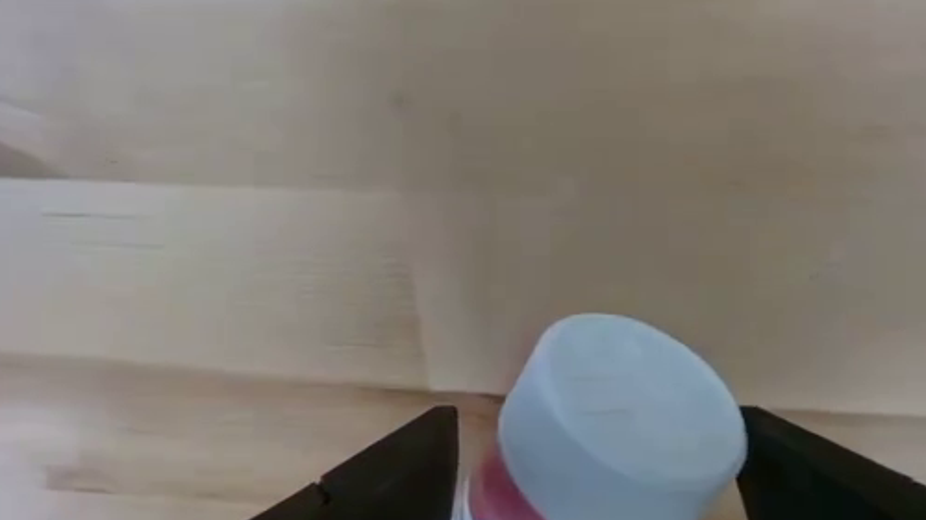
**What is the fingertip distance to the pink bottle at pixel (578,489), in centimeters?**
1.8 centimeters

